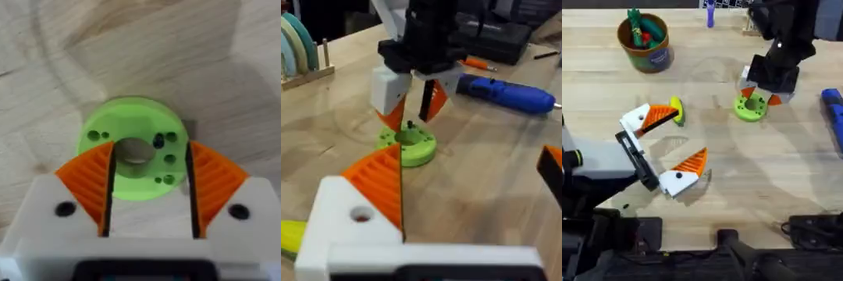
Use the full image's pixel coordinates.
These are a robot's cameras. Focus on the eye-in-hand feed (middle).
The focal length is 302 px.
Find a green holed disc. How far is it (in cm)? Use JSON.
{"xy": [408, 146], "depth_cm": 43.5}
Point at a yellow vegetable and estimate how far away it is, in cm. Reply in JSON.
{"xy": [287, 234], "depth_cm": 30.1}
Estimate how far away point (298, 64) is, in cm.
57.9
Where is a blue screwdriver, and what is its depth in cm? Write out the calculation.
Position in the image: (502, 94)
Edge pixels: (506, 106), (512, 83)
Span in the image = √((512 − 506)² + (106 − 83)²) = 24 px
Real span ≈ 4.3 cm
Distance from the camera = focal length × real span ÷ span in the image = 302 × 4.3 ÷ 24 = 54.1 cm
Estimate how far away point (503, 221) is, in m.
0.363
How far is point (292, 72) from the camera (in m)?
0.580
